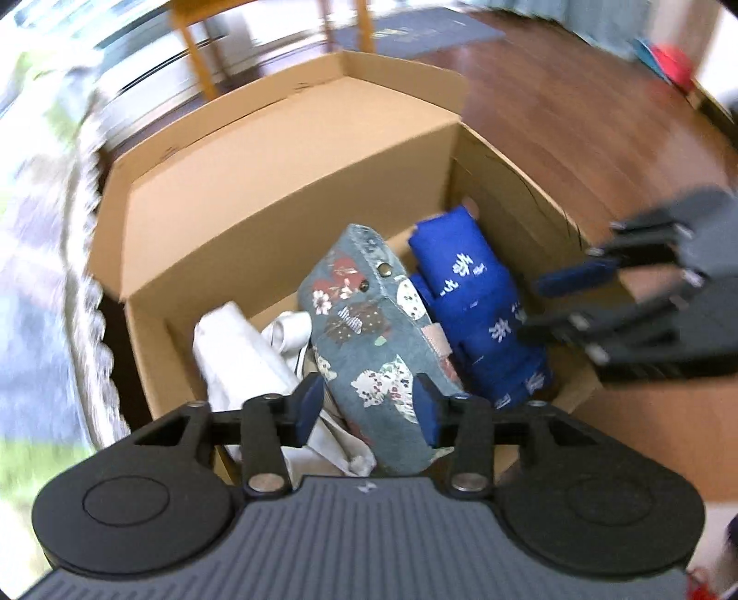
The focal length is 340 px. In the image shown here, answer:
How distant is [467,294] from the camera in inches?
11.39

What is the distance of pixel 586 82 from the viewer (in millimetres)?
889

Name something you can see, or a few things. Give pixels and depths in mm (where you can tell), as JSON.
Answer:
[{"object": "open cardboard box", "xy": [277, 185], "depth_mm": 287}, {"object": "white bag", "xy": [235, 351], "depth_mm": 268}, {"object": "blue bag", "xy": [475, 296], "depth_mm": 287}, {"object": "grey-blue floral bag", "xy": [365, 333]}]

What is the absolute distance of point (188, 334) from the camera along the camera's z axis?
0.32 meters

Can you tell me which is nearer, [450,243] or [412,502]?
[412,502]

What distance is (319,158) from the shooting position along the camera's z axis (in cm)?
29.9

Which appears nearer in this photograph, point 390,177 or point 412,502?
point 412,502

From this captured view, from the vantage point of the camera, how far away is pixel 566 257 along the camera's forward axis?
0.25 m

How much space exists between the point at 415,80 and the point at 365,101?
6.6cm

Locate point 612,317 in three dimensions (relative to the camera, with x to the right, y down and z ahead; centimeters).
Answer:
(10.9, 0.8, 12.7)

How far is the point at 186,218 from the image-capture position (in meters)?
0.29

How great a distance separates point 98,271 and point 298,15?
5.404 feet

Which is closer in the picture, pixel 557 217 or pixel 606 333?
pixel 606 333

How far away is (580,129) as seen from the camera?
0.75 metres

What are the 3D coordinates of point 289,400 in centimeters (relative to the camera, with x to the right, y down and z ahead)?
(-2.7, 3.3, 10.7)

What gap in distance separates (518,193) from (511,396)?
6.97 inches

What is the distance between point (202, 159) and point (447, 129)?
288 millimetres

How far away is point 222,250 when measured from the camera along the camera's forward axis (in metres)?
0.28
